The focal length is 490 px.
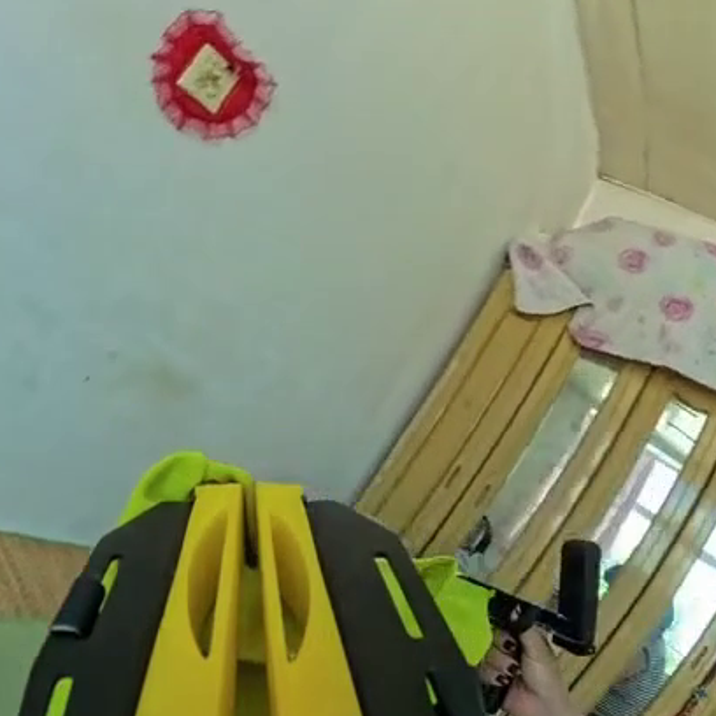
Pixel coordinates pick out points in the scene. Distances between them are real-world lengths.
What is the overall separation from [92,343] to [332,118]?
2.456 ft

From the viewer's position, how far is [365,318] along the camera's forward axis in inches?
59.45

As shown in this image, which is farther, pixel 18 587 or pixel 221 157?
pixel 221 157

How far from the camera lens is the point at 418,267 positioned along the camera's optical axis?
1.615 meters

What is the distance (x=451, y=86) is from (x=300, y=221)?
687 millimetres

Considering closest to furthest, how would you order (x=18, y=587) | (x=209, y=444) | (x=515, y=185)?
(x=18, y=587)
(x=209, y=444)
(x=515, y=185)

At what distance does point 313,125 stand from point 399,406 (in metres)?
1.066

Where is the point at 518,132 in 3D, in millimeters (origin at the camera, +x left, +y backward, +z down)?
(-599, -1752, -837)

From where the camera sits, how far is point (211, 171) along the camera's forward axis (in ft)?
3.142

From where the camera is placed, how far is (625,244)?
2.004 meters

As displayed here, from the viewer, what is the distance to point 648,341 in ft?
5.768

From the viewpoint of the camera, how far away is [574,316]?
1.933m

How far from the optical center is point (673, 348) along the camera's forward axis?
67.15 inches

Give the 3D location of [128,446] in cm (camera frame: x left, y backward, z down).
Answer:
(50.9, -101.5, 18.2)

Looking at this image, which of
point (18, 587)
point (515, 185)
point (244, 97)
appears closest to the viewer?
point (18, 587)

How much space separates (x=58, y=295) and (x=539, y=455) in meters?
1.668

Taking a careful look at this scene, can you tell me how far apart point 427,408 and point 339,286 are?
82.9cm

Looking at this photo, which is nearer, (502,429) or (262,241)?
(262,241)

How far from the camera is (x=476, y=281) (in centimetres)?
191.1

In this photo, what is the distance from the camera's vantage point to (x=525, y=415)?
74.70 inches

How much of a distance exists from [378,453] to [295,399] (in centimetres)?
60.4

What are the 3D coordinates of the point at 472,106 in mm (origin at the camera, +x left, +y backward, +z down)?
(-383, -1519, -805)

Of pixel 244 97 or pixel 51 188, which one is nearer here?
pixel 51 188
